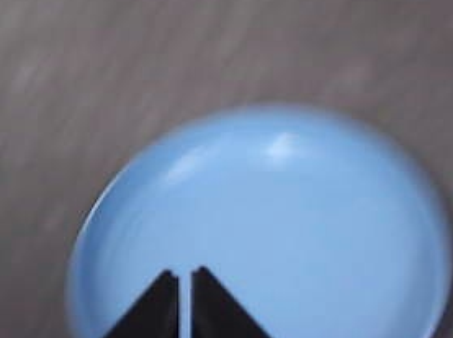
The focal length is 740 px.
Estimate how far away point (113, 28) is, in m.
0.591
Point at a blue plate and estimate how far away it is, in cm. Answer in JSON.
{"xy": [308, 209], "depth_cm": 42.6}
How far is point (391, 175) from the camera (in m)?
0.414
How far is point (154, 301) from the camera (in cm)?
10.8
